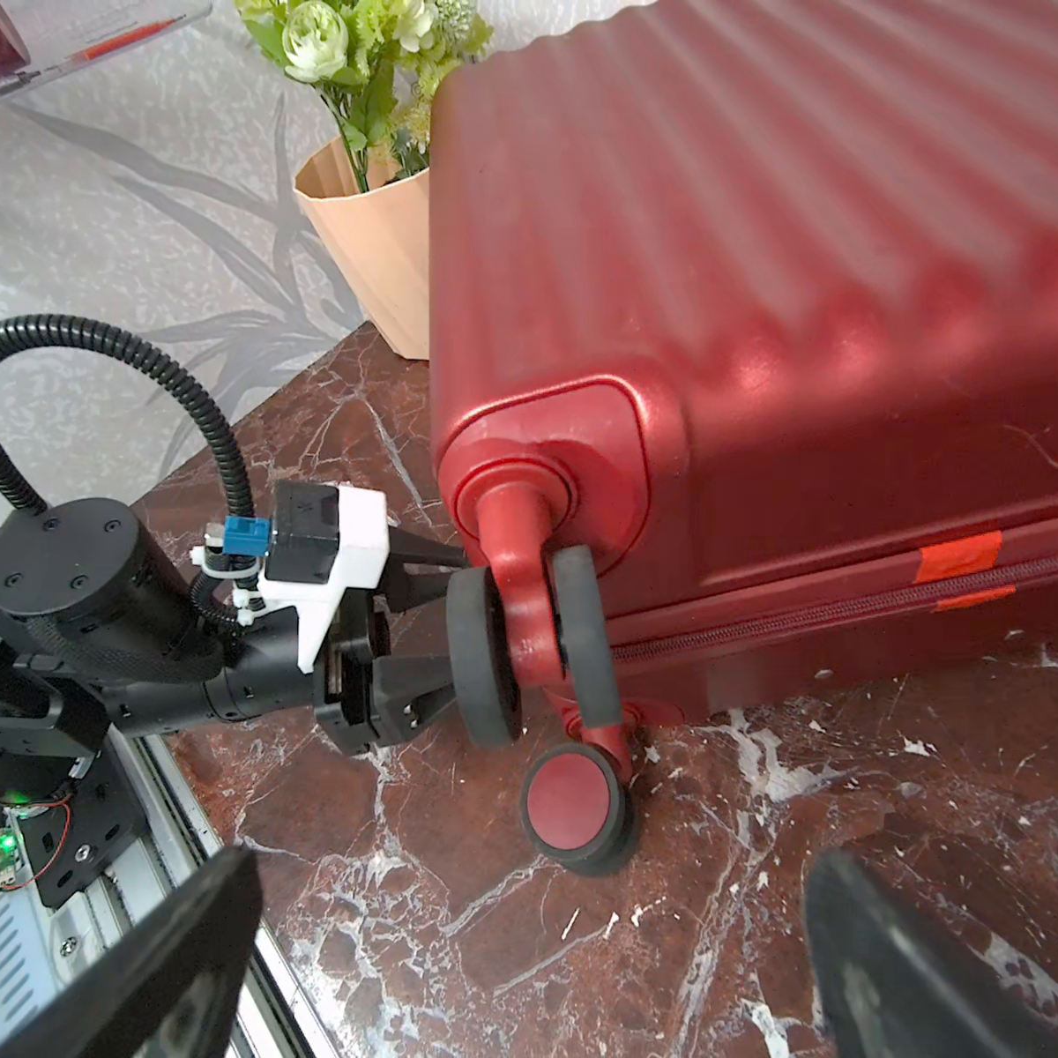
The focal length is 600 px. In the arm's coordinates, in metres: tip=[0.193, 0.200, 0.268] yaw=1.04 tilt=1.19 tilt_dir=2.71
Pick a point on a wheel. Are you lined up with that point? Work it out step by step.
Wheel: pixel (485, 685)
Where the gripper would land if lowered straight down: (665, 1018)
Error right in the picture ≈ -0.025 m
Error up in the picture ≈ 0.057 m
Picture right, in the arm's axes = (cos(yaw), sin(yaw)) = (cos(1.04), sin(1.04)) = (0.506, 0.862)
Picture up, in the arm's axes = (-sin(yaw), cos(yaw)) = (-0.862, 0.506)
Move = error right * picture right + error up * picture up = -0.025 * (0.506, 0.862) + 0.057 * (-0.862, 0.506) = (-0.062, 0.007) m
Target = tip + move = (0.193, 0.200) + (-0.062, 0.007) = (0.131, 0.207) m
Distance to move = sqrt((-0.062)^2 + 0.007^2) = 0.062 m
Lined up (within 0.02 m)? 0.062 >= 0.02, so no
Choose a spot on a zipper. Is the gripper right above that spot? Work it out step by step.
Zipper: pixel (867, 607)
Where the gripper would land if lowered straight down: (665, 1018)
Error right in the picture ≈ 0.112 m
Error up in the picture ≈ 0.121 m
Picture right, in the arm's axes = (cos(yaw), sin(yaw)) = (cos(1.04), sin(1.04)) = (0.506, 0.862)
Picture up, in the arm's axes = (-sin(yaw), cos(yaw)) = (-0.862, 0.506)
Move = error right * picture right + error up * picture up = 0.112 * (0.506, 0.862) + 0.121 * (-0.862, 0.506) = (-0.048, 0.158) m
Target = tip + move = (0.193, 0.200) + (-0.048, 0.158) = (0.145, 0.358) m
Distance to move = sqrt((-0.048)^2 + 0.158^2) = 0.165 m
Lined up (within 0.02 m)? 0.165 >= 0.02, so no
